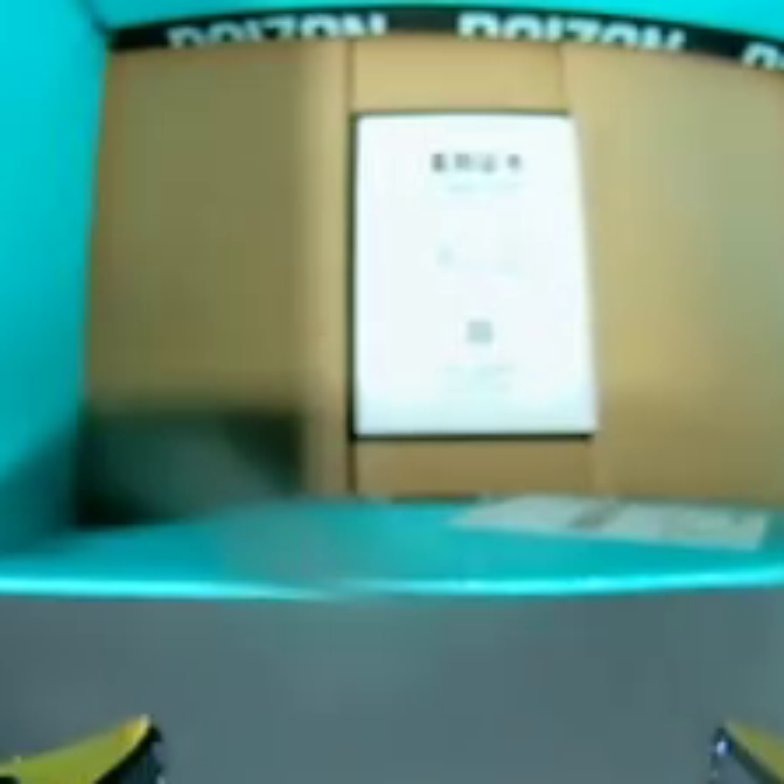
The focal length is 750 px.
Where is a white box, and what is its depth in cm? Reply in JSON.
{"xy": [477, 341], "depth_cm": 34.8}
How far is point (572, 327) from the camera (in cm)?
34.8
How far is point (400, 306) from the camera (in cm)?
34.7
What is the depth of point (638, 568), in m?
0.201
